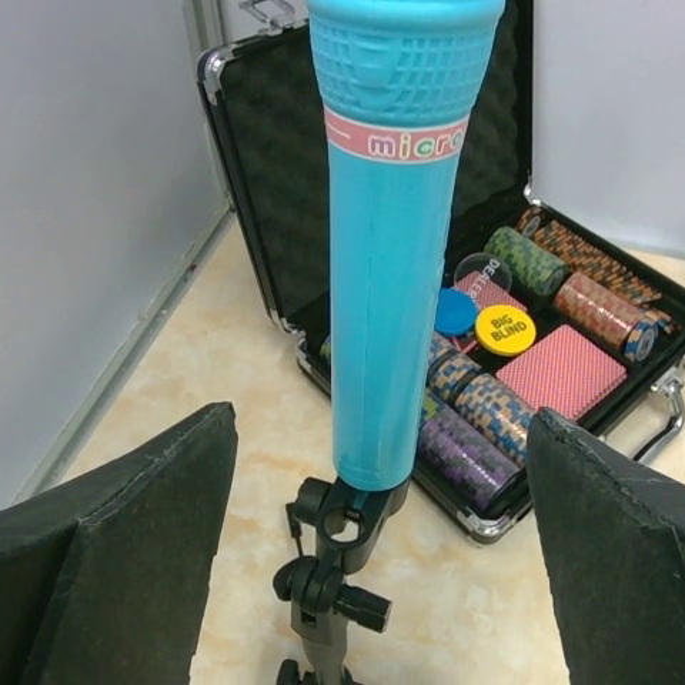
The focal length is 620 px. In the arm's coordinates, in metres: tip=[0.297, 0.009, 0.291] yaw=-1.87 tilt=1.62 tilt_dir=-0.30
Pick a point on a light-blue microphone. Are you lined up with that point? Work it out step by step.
Light-blue microphone: pixel (401, 50)
Where the gripper would land if lowered straight down: (364, 612)
Gap right in the picture ≈ 0.004 m
Gap up in the picture ≈ 0.052 m
Picture right, in the arm's axes = (cos(yaw), sin(yaw)) = (cos(-1.87), sin(-1.87)) = (-0.295, -0.956)
Picture up, in the arm's axes = (-sin(yaw), cos(yaw)) = (0.956, -0.295)
Move = gap right × picture right + gap up × picture up = 0.004 × (-0.295, -0.956) + 0.052 × (0.956, -0.295) = (0.049, -0.019) m
Goal = tip + move = (0.297, 0.009) + (0.049, -0.019) = (0.346, -0.010) m
Length of the move = √(0.049² + (-0.019)²) = 0.053 m
Lined up (within 0.02 m)? 0.053 ≥ 0.02, so no
